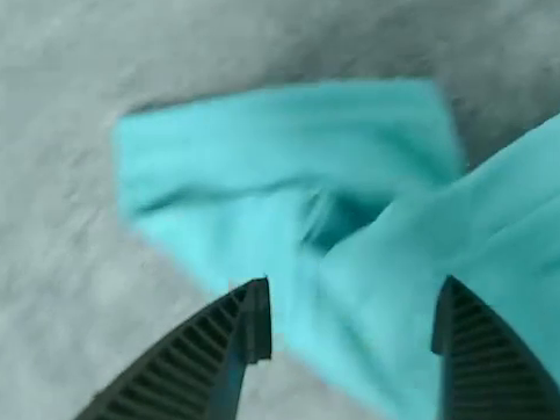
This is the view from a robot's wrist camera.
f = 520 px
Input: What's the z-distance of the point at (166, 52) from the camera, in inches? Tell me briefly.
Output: The depth of the point at (166, 52) is 7.3 in.
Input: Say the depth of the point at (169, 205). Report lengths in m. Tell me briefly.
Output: Seen from the camera, the point at (169, 205) lies at a depth of 0.188 m.
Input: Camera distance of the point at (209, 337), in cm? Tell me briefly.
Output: From the viewpoint of this photo, the point at (209, 337) is 10.8 cm away.
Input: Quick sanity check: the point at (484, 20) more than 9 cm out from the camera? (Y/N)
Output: Y
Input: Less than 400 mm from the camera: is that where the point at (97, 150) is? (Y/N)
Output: Y
